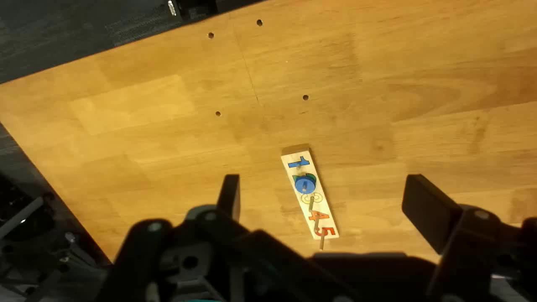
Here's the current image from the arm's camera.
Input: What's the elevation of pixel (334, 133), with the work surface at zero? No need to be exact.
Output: 0 inches
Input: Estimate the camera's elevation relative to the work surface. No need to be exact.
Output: 18 inches
